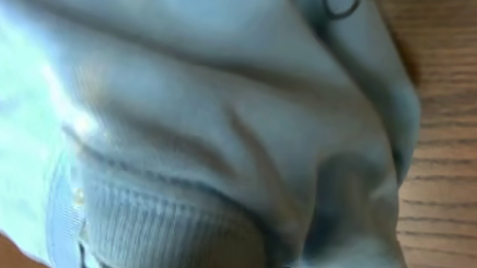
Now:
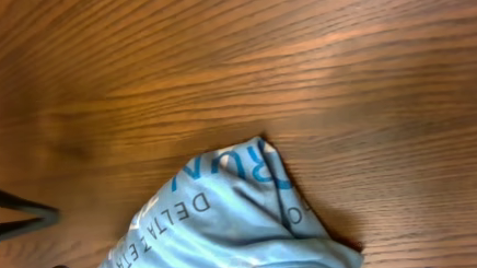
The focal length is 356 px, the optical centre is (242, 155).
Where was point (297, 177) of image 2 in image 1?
out of view
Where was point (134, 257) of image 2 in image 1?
out of view
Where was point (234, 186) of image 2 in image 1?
out of view
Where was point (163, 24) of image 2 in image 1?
out of view
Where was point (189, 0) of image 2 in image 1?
out of view
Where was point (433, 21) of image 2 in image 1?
out of view
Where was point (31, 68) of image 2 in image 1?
out of view
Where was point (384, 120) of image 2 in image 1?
out of view
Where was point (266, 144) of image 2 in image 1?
out of view
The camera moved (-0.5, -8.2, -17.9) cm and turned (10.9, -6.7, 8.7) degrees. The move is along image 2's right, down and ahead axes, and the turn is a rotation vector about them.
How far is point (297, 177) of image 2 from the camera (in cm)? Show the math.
In image 1: out of view, so can't triangulate
Depth by eye ~ 30.2 cm
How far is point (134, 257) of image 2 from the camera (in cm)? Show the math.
In image 1: out of view, so can't triangulate
Depth by eye ~ 33.3 cm
